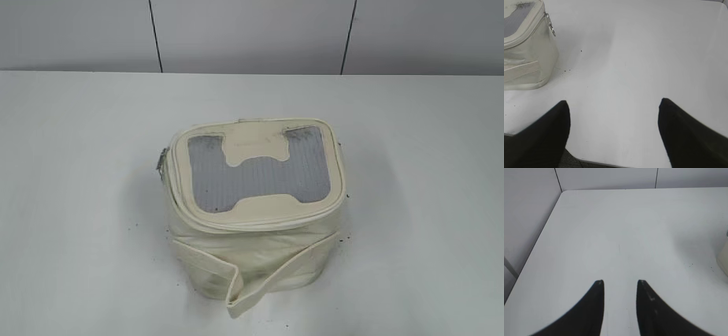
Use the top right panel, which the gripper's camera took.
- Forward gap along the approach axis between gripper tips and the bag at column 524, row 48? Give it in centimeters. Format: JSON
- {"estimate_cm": 20}
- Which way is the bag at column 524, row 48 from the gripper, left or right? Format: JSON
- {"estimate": "left"}
